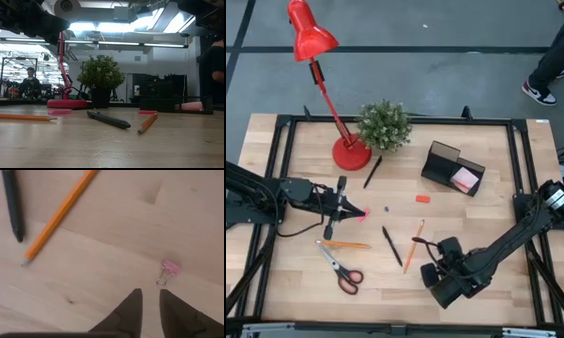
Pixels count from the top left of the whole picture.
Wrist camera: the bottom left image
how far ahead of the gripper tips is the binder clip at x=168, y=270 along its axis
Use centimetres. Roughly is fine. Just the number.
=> 5
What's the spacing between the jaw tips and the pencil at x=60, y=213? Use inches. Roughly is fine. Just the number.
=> 5
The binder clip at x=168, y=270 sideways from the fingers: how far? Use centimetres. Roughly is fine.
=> right by 2
